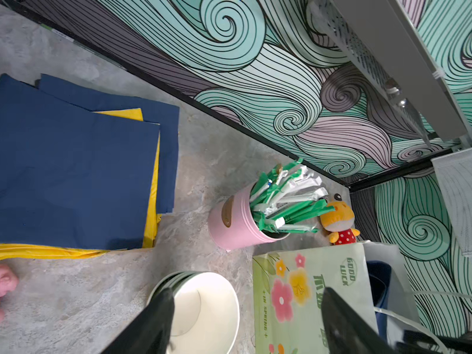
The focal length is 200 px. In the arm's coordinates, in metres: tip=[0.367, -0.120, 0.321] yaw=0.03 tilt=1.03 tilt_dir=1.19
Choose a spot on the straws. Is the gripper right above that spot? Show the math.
Straws: pixel (285, 199)
Going straight down, the gripper lands at: (140, 288)
Error right in the image ~ 0.185 m
Error up in the image ~ 0.131 m
Image right, in the arm's axes = (cos(yaw), sin(yaw)) = (cos(0.03), sin(0.03)) = (1.000, 0.030)
Image up, in the arm's axes = (-sin(yaw), cos(yaw)) = (-0.030, 1.000)
Move = error right * image right + error up * image up = 0.185 * (1.000, 0.030) + 0.131 * (-0.030, 1.000) = (0.181, 0.137) m
New position = tip + move = (0.367, -0.120) + (0.181, 0.137) = (0.548, 0.017) m
Distance to move = sqrt(0.181**2 + 0.137**2) = 0.227 m
Lined up (within 0.02 m)? 0.227 >= 0.02, so no
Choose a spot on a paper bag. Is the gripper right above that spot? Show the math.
Paper bag: pixel (306, 291)
Going straight down, the gripper lands at: (140, 288)
Error right in the image ~ 0.223 m
Error up in the image ~ -0.008 m
Image right, in the arm's axes = (cos(yaw), sin(yaw)) = (cos(0.03), sin(0.03)) = (1.000, 0.030)
Image up, in the arm's axes = (-sin(yaw), cos(yaw)) = (-0.030, 1.000)
Move = error right * image right + error up * image up = 0.223 * (1.000, 0.030) + (-0.008) * (-0.030, 1.000) = (0.223, -0.001) m
New position = tip + move = (0.367, -0.120) + (0.223, -0.001) = (0.590, -0.121) m
Distance to move = sqrt(0.223**2 + (-0.001)**2) = 0.223 m
Lined up (within 0.02 m)? 0.223 >= 0.02, so no
